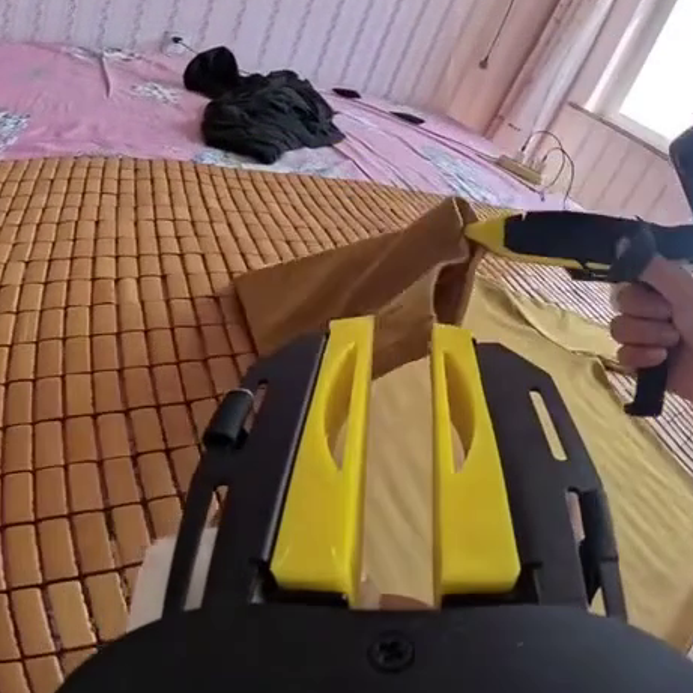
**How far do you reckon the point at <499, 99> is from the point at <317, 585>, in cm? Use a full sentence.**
The direct distance between the point at <499, 99> and the point at <317, 585> works out to 226.3 centimeters.

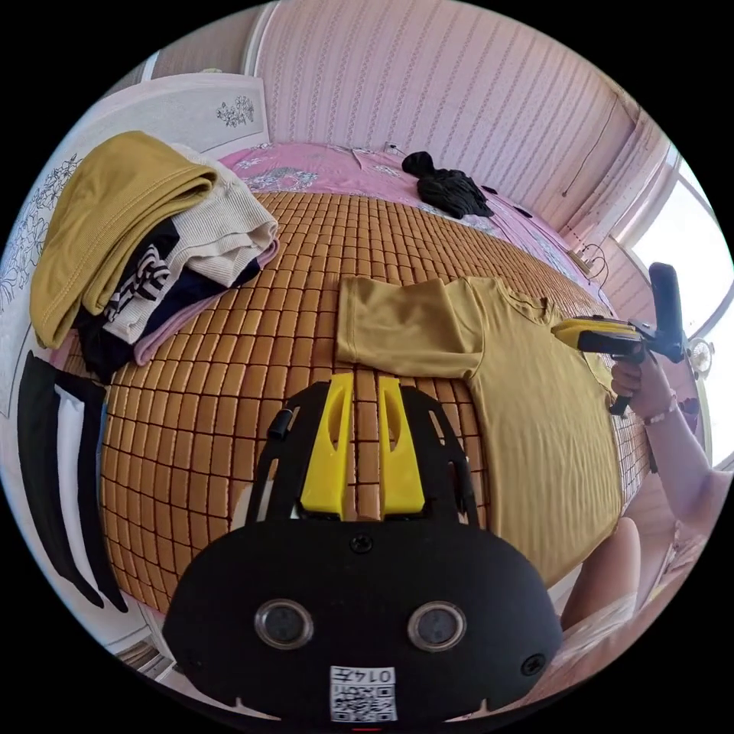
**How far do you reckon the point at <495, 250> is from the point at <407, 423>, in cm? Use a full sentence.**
The direct distance between the point at <495, 250> and the point at <407, 423> works out to 58.8 centimeters.

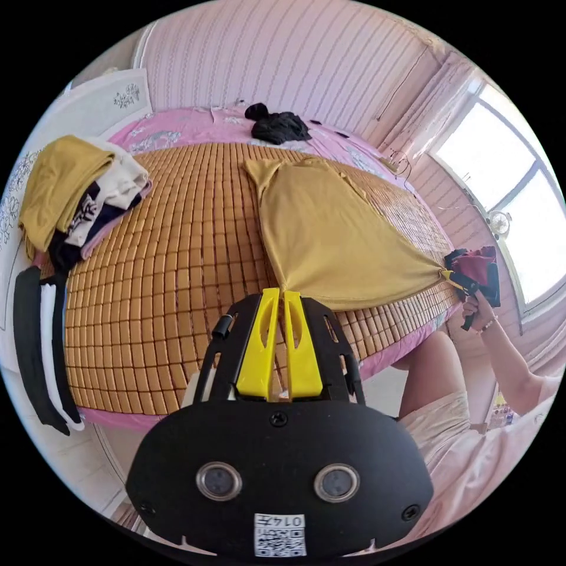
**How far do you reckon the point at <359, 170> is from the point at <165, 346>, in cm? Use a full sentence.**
The direct distance between the point at <359, 170> and the point at <165, 346> works out to 97.6 centimeters.

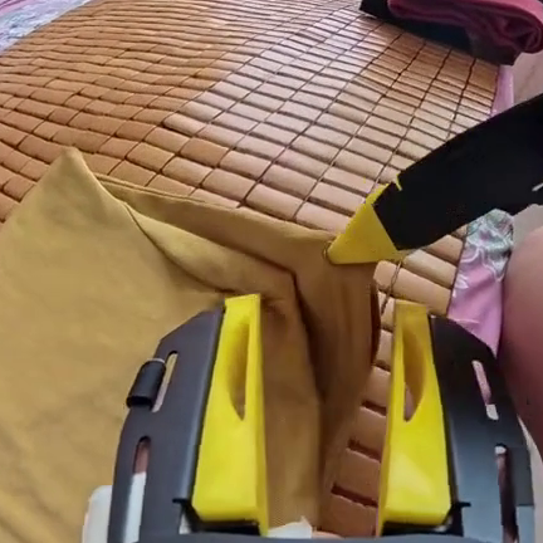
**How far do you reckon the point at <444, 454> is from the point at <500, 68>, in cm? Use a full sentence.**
The direct distance between the point at <444, 454> and the point at <500, 68> works out to 54.2 centimeters.

